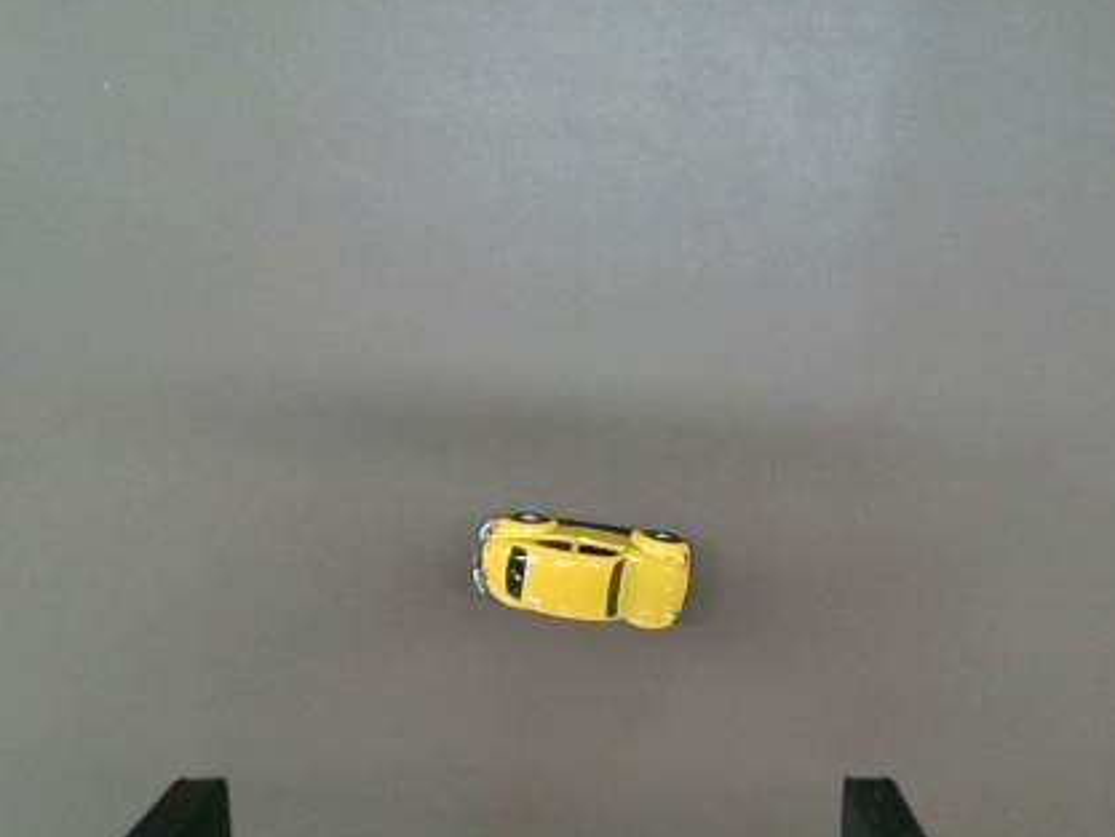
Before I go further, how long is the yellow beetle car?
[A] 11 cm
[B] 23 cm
A
